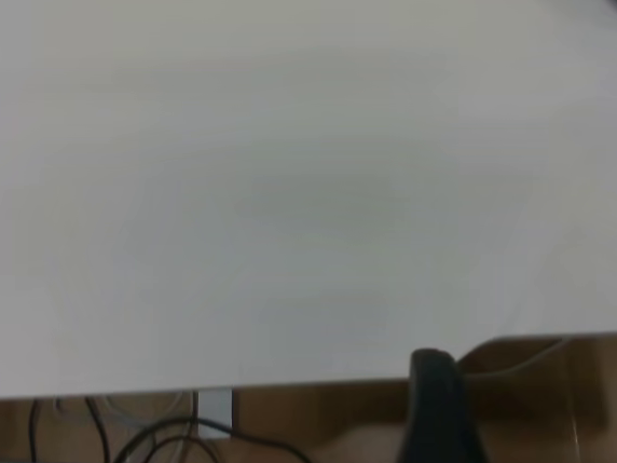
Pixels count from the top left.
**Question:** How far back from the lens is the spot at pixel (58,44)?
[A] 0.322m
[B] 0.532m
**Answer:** [B] 0.532m

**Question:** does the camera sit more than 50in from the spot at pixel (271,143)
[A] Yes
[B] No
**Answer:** [B] No

